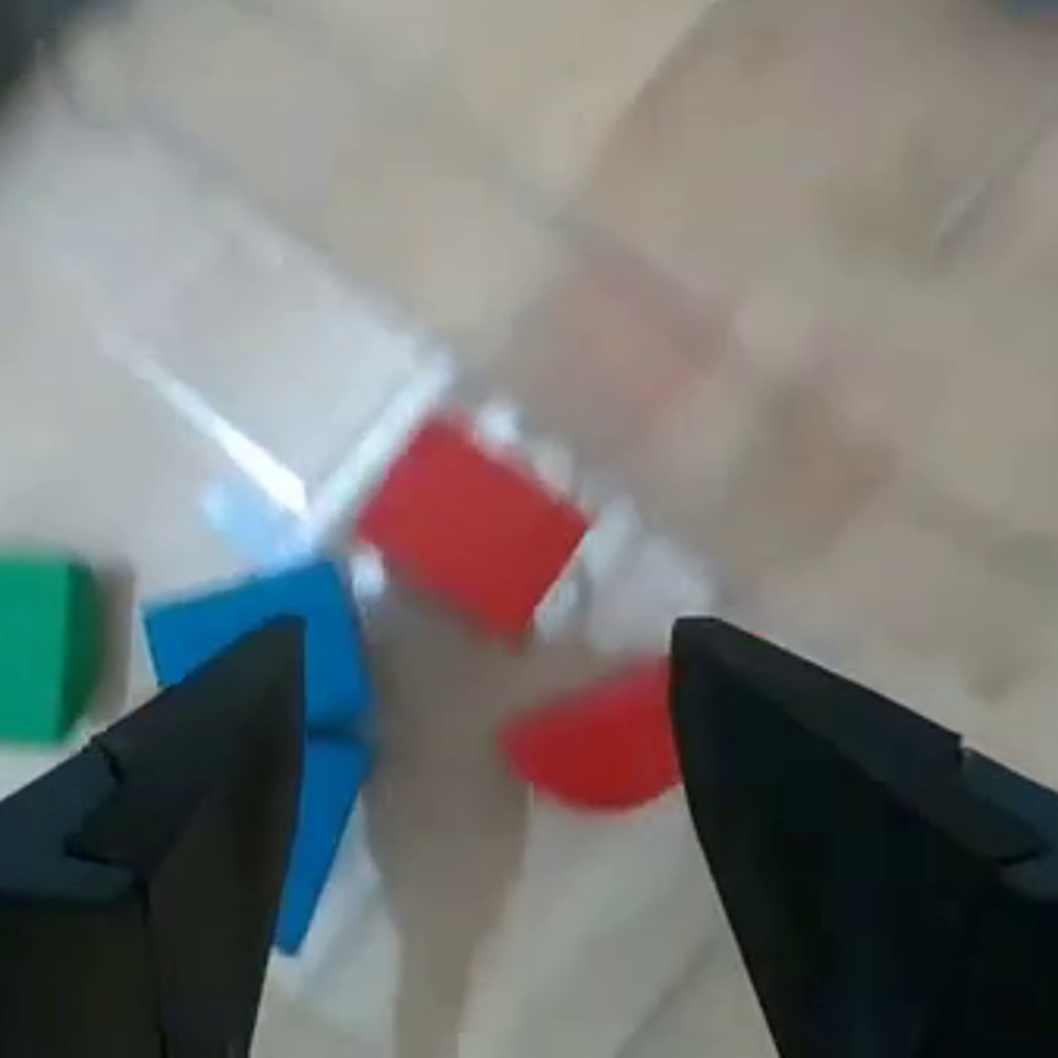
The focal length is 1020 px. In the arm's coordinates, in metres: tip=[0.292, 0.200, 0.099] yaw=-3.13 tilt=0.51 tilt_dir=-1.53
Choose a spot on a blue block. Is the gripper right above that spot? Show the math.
Blue block: at (199, 623)
Spot straight below the gripper: (451, 677)
Offset right in the image: about -0.048 m
Offset up in the image: about 0.011 m
Image right, in the arm's axes = (cos(yaw), sin(yaw)) = (cos(-3.13), sin(-3.13)) = (-1.000, -0.012)
Image up, in the arm's axes = (-sin(yaw), cos(yaw)) = (0.012, -1.000)
Move = offset right * image right + offset up * image up = -0.048 * (-1.000, -0.012) + 0.011 * (0.012, -1.000) = (0.048, -0.010) m
Target = tip + move = (0.292, 0.200) + (0.048, -0.010) = (0.340, 0.190) m
Length of the move = sqrt(0.048^2 + (-0.010)^2) = 0.049 m
Lined up (within 0.02 m)? 0.049 >= 0.02, so no
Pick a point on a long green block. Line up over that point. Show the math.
Long green block: at (17, 601)
Spot straight below the gripper: (451, 677)
Offset right in the image: about -0.083 m
Offset up in the image: about 0.015 m
Image right, in the arm's axes = (cos(yaw), sin(yaw)) = (cos(-3.13), sin(-3.13)) = (-1.000, -0.012)
Image up, in the arm's axes = (-sin(yaw), cos(yaw)) = (0.012, -1.000)
Move = offset right * image right + offset up * image up = -0.083 * (-1.000, -0.012) + 0.015 * (0.012, -1.000) = (0.083, -0.014) m
Target = tip + move = (0.292, 0.200) + (0.083, -0.014) = (0.375, 0.186) m
Length of the move = sqrt(0.083^2 + (-0.014)^2) = 0.084 m
Lined up to begin with (within 0.02 m)? 0.084 >= 0.02, so no
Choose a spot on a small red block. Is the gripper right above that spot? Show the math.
Small red block: at (588, 745)
Spot straight below the gripper: (451, 677)
Offset right in the image: about 0.023 m
Offset up in the image: about -0.011 m
Image right, in the arm's axes = (cos(yaw), sin(yaw)) = (cos(-3.13), sin(-3.13)) = (-1.000, -0.012)
Image up, in the arm's axes = (-sin(yaw), cos(yaw)) = (0.012, -1.000)
Move = offset right * image right + offset up * image up = 0.023 * (-1.000, -0.012) + (-0.011) * (0.012, -1.000) = (-0.023, 0.011) m
Target = tip + move = (0.292, 0.200) + (-0.023, 0.011) = (0.269, 0.211) m
Length of the move = sqrt((-0.023)^2 + 0.011^2) = 0.025 m
Lined up (within 0.02 m)? 0.025 >= 0.02, so no
